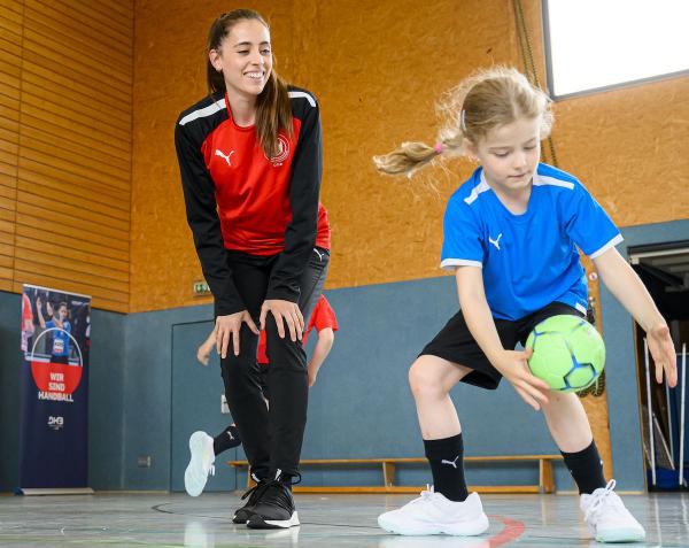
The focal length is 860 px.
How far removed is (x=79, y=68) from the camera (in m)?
10.4

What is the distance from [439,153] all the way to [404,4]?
275 inches

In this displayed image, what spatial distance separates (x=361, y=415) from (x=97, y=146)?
4.75 metres

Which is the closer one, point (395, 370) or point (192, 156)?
point (192, 156)

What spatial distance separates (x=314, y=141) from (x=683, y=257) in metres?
5.97

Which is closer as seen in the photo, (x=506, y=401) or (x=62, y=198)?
(x=506, y=401)

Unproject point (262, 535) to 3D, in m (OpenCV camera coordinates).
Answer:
(-0.22, 0.71, 2.32)

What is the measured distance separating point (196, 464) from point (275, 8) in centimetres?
634

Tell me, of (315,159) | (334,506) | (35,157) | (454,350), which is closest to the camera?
(454,350)

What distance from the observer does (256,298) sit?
2.95 meters

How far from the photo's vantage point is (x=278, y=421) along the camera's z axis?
8.72 feet

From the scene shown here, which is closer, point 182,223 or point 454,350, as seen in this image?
point 454,350

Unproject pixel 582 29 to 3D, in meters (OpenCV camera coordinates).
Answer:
(2.25, -2.31, 8.08)

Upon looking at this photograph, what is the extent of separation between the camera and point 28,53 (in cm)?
966

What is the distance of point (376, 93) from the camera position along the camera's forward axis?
9188 mm

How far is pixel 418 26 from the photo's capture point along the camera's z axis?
355 inches

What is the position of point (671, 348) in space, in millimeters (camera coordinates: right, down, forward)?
(839, 192, 2201)

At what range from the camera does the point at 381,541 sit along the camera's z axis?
2160 millimetres

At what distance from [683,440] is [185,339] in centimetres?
555

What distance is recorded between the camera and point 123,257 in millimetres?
10688

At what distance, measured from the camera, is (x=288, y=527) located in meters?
2.57

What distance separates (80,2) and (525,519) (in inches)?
365

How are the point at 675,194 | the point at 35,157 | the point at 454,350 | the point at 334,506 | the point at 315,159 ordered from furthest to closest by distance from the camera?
the point at 35,157
the point at 675,194
the point at 334,506
the point at 315,159
the point at 454,350
